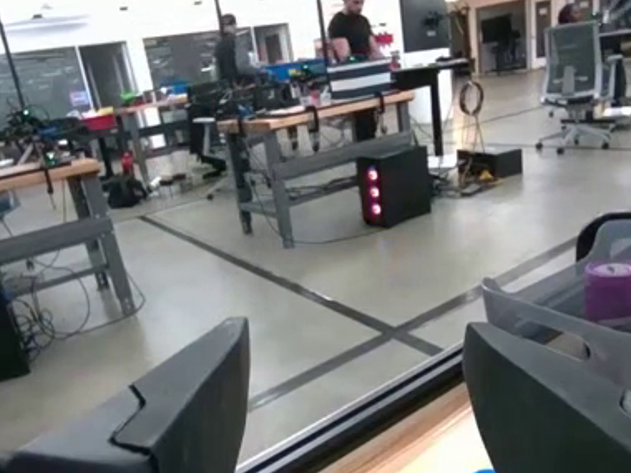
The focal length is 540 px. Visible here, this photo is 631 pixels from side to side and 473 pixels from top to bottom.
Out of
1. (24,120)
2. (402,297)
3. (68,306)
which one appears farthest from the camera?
(68,306)

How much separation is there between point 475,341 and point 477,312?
2.29 metres

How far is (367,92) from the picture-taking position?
11.403 ft

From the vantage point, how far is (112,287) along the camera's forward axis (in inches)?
125.56

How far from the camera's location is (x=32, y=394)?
2186 millimetres

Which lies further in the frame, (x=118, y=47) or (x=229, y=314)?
(x=118, y=47)

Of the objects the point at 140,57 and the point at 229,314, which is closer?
the point at 229,314

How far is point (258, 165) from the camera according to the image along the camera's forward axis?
11.542 feet

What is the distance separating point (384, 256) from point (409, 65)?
1.57 meters

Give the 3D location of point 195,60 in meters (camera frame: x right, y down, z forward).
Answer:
(-1.043, -1.521, 4.711)

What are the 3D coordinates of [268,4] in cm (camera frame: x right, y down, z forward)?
(-40.9, -200.1, 471.2)

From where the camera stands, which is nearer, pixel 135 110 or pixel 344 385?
pixel 344 385

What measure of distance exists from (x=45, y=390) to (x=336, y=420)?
2200 millimetres

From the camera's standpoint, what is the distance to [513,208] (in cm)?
345.7

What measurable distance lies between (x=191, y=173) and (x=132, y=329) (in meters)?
2.53

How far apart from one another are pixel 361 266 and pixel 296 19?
283.8 centimetres

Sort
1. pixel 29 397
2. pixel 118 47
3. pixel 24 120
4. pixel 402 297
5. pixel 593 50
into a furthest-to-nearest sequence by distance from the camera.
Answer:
pixel 118 47
pixel 593 50
pixel 24 120
pixel 402 297
pixel 29 397

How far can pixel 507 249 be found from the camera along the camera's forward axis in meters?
2.86

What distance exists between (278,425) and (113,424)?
1.82 meters

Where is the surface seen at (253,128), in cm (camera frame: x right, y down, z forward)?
(-34.3, -59.1, 298.8)

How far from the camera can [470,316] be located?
7.431 feet

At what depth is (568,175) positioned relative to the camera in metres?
3.89

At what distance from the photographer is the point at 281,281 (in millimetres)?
2953
